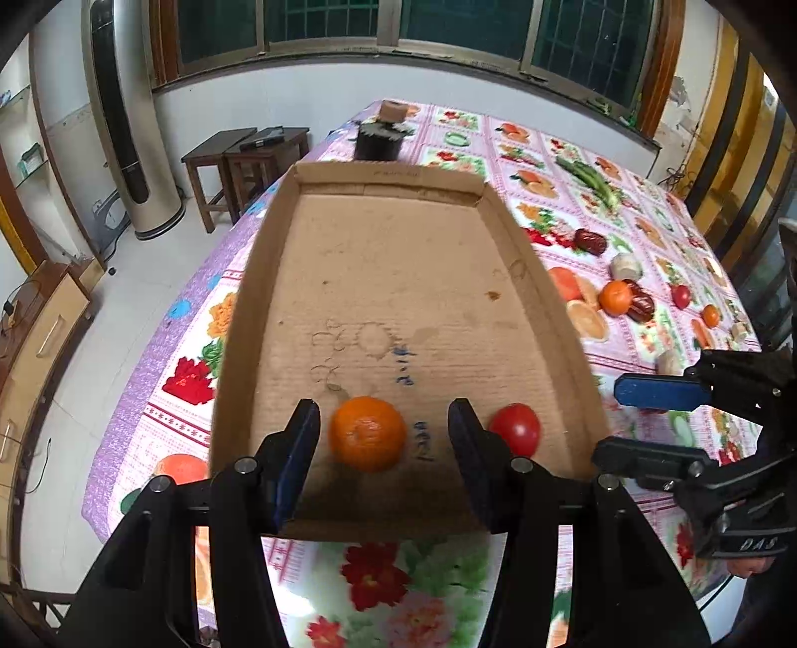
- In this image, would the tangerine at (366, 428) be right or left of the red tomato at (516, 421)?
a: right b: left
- b
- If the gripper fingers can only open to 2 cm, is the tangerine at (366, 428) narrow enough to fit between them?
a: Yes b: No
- b
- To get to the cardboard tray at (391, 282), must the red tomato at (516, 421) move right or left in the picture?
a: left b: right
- a
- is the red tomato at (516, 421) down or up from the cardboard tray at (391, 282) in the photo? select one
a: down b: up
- a
